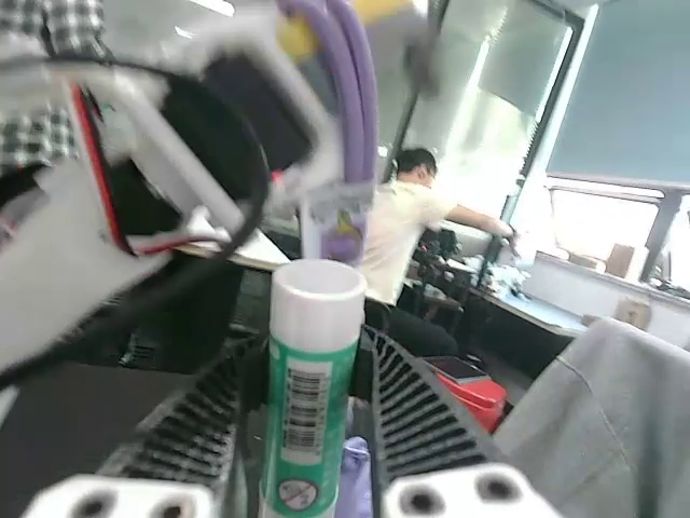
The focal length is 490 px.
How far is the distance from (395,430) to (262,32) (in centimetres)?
9.3

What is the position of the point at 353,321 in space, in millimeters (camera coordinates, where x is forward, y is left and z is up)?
(110, -3, -15)

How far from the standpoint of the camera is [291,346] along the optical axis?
4.29 inches

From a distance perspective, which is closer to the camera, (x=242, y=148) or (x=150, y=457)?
(x=150, y=457)

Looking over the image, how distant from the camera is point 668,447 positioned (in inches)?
21.25

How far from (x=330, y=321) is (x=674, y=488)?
601 mm

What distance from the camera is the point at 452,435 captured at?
89 mm

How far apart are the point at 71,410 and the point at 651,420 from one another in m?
0.634

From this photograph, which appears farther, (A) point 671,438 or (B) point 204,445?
(A) point 671,438

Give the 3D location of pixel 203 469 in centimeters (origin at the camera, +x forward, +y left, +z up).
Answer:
(8.2, 2.3, -3.6)

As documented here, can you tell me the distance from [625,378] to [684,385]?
63 mm

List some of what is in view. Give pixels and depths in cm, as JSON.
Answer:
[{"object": "glue stick", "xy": [313, 378], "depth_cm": 11.0}]

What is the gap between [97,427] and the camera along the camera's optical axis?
48.3 cm

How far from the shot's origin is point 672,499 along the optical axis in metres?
0.522

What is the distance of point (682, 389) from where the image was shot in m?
0.543

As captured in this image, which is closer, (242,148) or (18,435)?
(242,148)

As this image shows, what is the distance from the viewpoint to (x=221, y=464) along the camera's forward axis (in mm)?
83

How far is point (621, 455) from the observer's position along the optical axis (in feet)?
1.892
